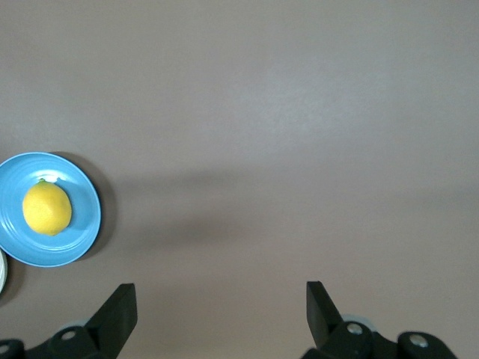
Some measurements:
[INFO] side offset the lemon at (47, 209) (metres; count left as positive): 0.287
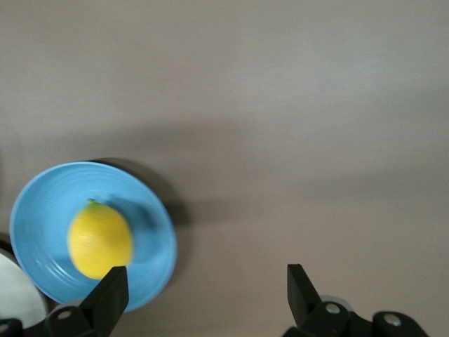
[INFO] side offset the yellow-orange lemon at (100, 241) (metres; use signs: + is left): 0.121
